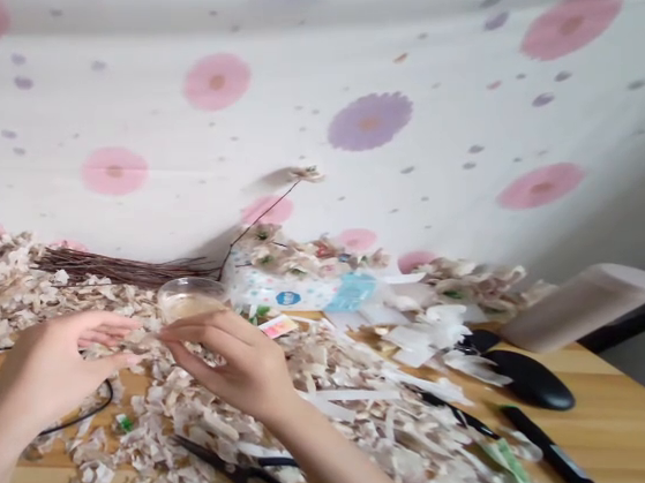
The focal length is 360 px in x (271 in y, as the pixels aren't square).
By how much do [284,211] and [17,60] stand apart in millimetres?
450

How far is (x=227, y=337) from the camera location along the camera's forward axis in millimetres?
258

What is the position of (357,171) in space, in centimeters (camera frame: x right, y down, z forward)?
(4.2, -13.0, 62.0)

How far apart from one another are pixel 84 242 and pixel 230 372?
1.349 ft

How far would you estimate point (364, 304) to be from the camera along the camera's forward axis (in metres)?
0.687

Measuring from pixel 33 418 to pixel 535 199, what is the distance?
0.786 metres

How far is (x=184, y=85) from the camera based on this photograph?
16.50 inches

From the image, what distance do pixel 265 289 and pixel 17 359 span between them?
16.55 inches

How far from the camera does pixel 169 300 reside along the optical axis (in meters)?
0.514

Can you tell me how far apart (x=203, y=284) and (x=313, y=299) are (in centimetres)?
16.2

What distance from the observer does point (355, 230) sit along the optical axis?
715 millimetres

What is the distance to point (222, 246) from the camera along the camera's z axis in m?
0.632

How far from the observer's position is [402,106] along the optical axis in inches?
22.09

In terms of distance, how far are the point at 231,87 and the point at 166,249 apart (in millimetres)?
327

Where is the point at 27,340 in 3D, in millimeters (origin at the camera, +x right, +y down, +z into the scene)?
(-168, 86, 178)

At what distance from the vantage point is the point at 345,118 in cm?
54.1

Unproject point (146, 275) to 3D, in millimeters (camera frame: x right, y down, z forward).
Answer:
(-253, 75, 556)

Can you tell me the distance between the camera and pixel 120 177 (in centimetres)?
47.0
